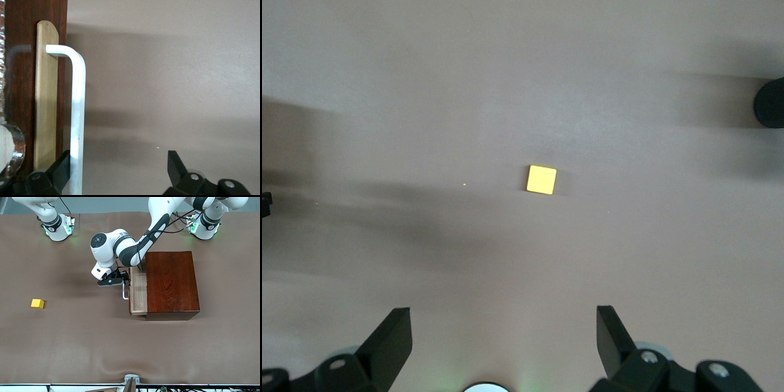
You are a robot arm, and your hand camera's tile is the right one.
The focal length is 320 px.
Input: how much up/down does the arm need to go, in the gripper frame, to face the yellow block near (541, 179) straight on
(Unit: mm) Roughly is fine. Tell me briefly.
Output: 43 mm up.
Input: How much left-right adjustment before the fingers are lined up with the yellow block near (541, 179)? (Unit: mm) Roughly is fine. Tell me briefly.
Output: Just about 46 mm to the right.
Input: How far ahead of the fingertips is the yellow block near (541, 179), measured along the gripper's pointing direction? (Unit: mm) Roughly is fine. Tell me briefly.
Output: 446 mm in the pointing direction.
